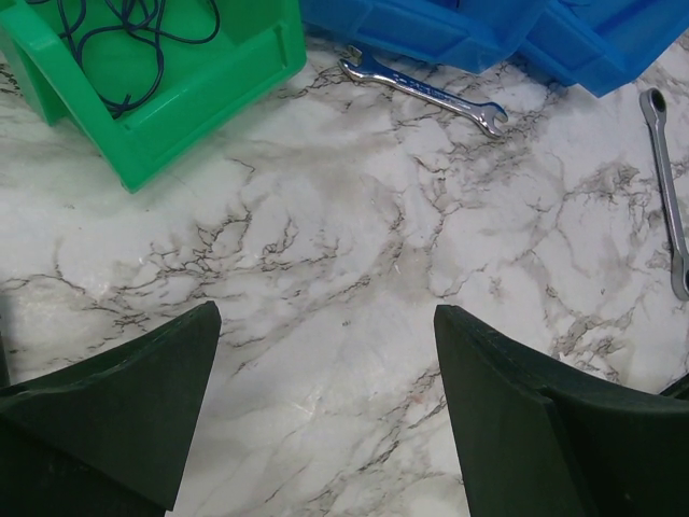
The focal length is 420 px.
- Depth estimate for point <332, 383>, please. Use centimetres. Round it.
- 24 centimetres.
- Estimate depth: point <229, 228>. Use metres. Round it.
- Estimated at 0.23 metres.
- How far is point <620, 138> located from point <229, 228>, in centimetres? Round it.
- ~41 centimetres
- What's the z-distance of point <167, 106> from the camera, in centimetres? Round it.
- I'd say 18 centimetres.
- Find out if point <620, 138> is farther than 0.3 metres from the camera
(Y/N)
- Y
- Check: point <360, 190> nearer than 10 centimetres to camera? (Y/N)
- N
